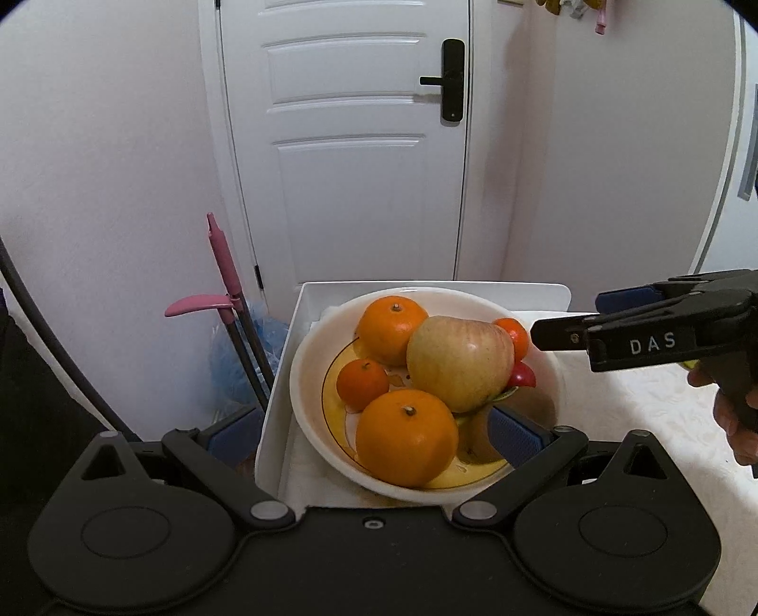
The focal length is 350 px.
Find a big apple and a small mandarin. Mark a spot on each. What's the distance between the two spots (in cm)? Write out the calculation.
Big apple: pixel (460, 363), depth ~ 21.5 cm
Small mandarin: pixel (363, 384), depth ~ 24.1 cm
Gap in the image plane ~ 6.3 cm
Depth gap = 24.1 - 21.5 = 2.6 cm
Total distance = sqrt(gap in the image plane**2 + depth gap**2) = sqrt(6.3**2 + 2.6**2) = 6.8 cm
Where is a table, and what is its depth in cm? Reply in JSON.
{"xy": [640, 421], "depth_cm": 23.8}
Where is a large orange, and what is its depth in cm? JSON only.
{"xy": [406, 439], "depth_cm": 18.5}
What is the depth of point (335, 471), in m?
0.22
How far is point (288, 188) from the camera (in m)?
1.11
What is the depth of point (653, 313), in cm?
12.0
